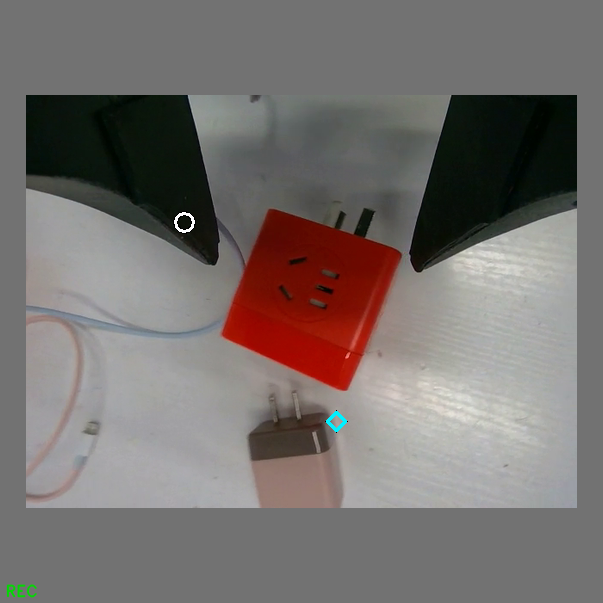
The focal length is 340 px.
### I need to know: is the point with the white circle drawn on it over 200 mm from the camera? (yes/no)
No

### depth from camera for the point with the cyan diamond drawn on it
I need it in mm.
Roughly 184 mm

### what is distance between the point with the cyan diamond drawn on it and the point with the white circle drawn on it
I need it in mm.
Roughly 132 mm

